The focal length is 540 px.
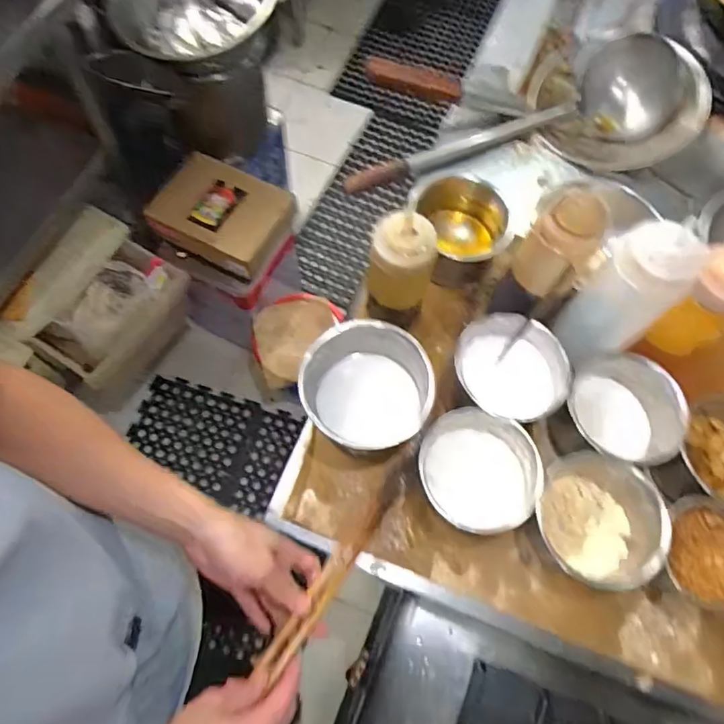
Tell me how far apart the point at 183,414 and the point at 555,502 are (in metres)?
1.083

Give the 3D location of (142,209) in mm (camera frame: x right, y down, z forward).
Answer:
(-489, -341, 1201)

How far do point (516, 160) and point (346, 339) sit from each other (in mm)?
442

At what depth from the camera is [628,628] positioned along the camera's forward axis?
21.72 inches

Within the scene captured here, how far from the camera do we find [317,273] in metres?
1.600

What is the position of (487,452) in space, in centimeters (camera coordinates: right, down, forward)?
(13.8, 9.9, 58.9)

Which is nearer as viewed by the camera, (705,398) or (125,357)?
(705,398)

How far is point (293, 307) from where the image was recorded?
128.5 cm

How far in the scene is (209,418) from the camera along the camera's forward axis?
1437mm

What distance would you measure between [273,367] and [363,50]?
1243mm

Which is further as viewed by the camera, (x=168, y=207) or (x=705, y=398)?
(x=168, y=207)

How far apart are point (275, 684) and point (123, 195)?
1.081 m

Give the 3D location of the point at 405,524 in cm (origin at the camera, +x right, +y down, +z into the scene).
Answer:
(5.0, 18.4, 60.8)

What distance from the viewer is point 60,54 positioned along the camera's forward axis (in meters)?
0.916

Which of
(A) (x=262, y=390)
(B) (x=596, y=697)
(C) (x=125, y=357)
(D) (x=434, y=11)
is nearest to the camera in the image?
(B) (x=596, y=697)

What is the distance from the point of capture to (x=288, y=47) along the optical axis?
1.831 meters

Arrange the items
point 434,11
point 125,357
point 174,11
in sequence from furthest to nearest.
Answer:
point 434,11, point 125,357, point 174,11

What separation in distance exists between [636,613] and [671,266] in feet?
1.170

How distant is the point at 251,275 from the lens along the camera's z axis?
1177 millimetres

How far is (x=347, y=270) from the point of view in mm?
1625

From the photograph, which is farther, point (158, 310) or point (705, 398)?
point (158, 310)

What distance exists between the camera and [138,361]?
4.390 ft

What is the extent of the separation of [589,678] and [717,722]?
132mm
